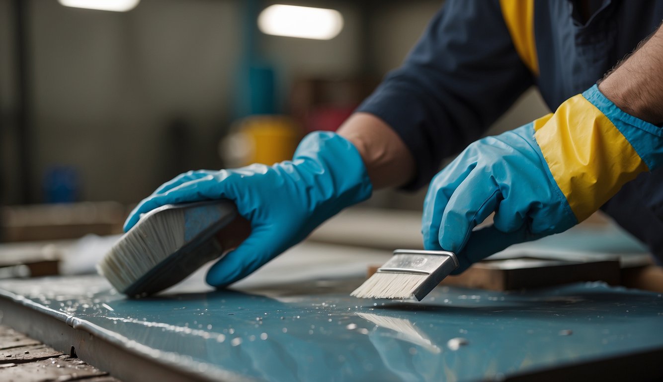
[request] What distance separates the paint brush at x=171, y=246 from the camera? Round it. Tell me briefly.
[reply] It's roughly 89 cm from the lens.
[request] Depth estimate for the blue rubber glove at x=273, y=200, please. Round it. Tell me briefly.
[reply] I'd estimate 97 cm.
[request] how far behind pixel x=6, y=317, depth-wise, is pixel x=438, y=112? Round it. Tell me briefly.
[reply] Around 19 cm deeper.
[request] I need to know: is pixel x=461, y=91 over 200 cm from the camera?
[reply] nope
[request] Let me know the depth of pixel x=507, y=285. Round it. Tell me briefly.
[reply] That's 94 cm.
